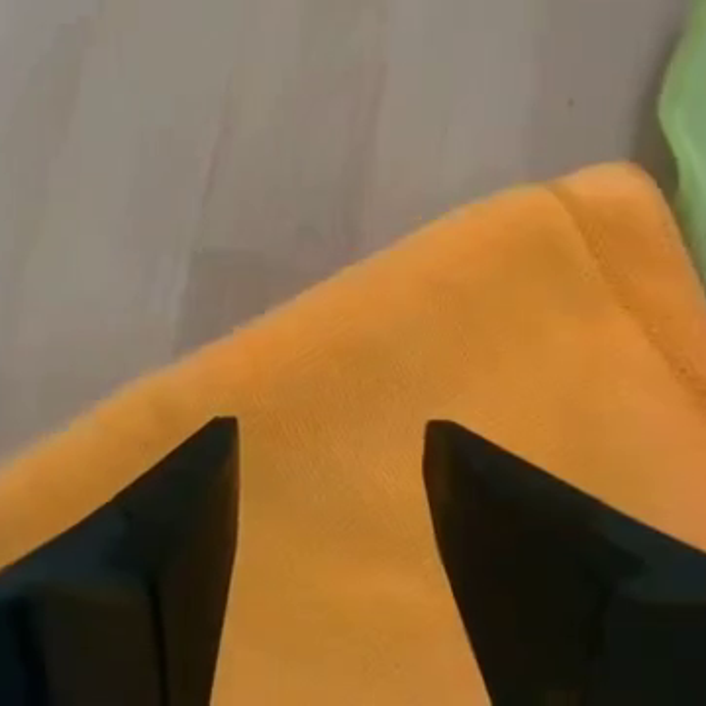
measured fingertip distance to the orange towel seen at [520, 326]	8 cm
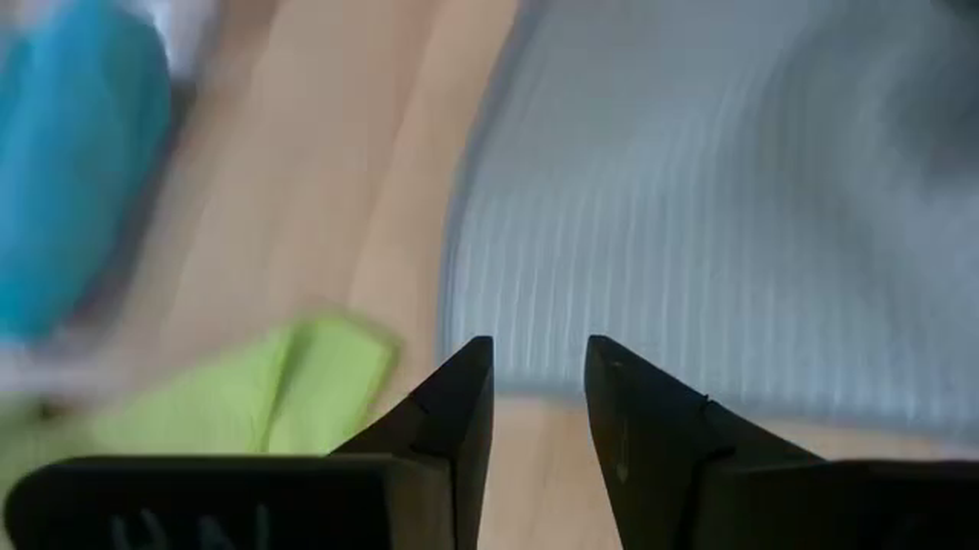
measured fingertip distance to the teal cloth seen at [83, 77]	25 cm
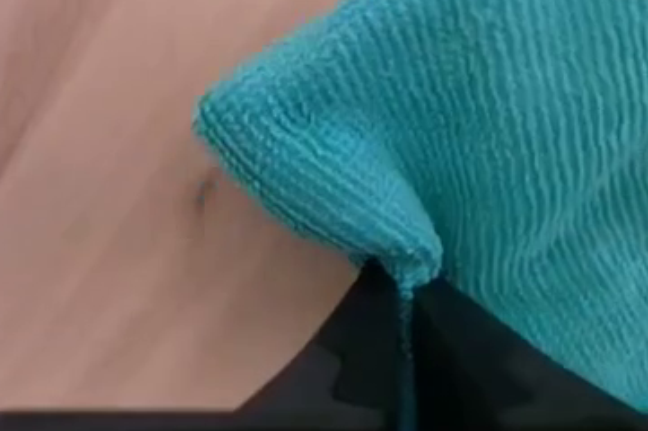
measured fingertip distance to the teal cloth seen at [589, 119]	5 cm
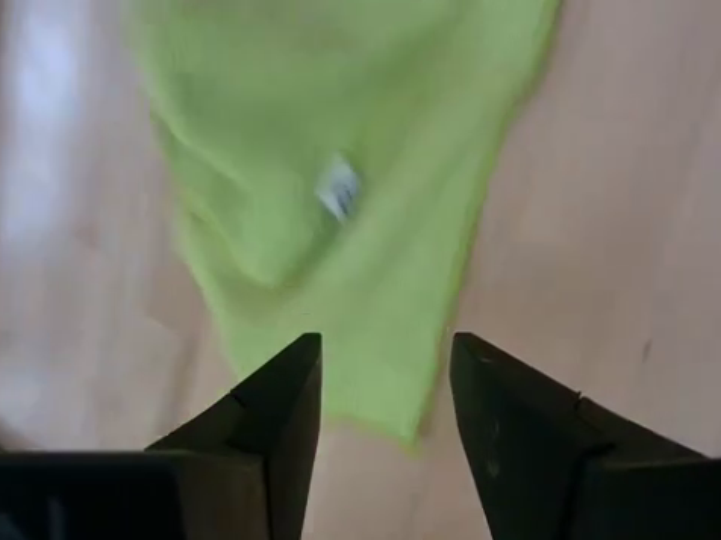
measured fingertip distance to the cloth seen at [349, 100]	14 cm
